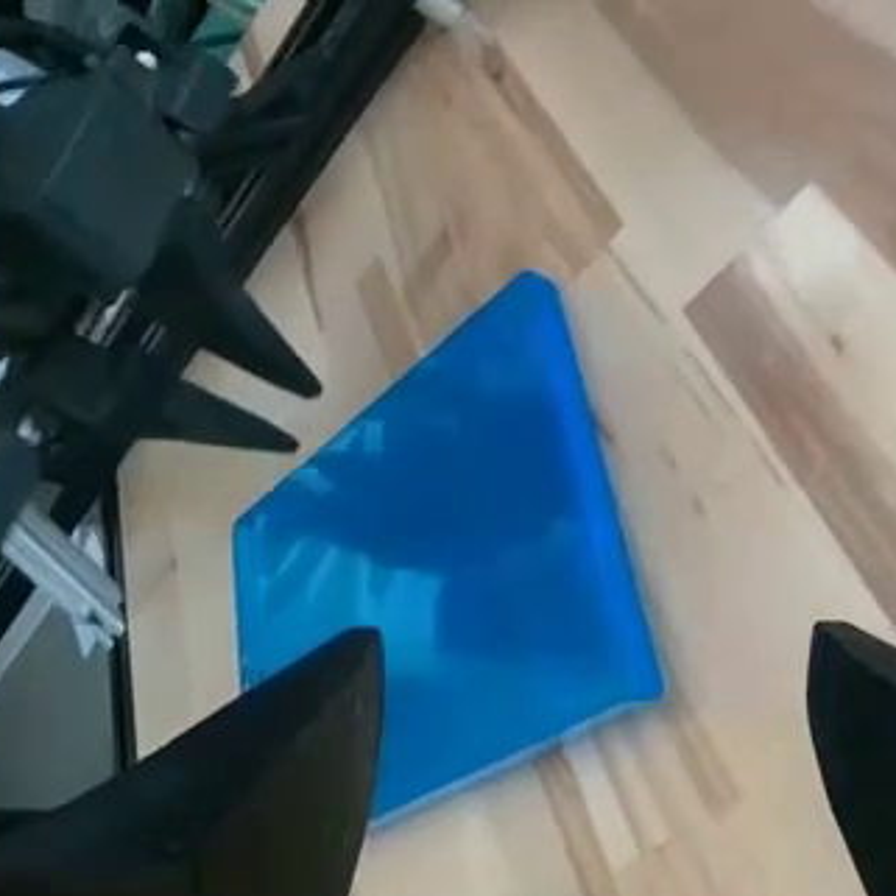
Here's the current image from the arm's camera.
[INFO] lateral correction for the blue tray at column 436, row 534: 0.034 metres left
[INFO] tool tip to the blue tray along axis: 0.156 metres
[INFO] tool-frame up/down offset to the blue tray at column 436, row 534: 0.049 metres down
